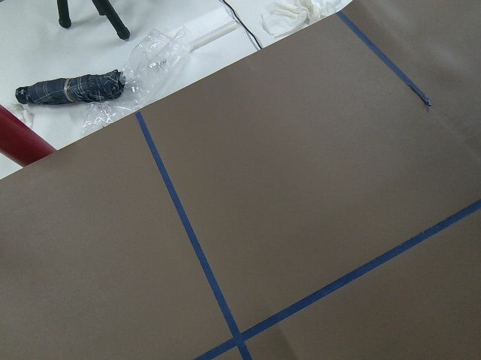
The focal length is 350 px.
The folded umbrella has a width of 5.1 centimeters.
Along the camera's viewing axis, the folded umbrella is 71.9 centimeters out.
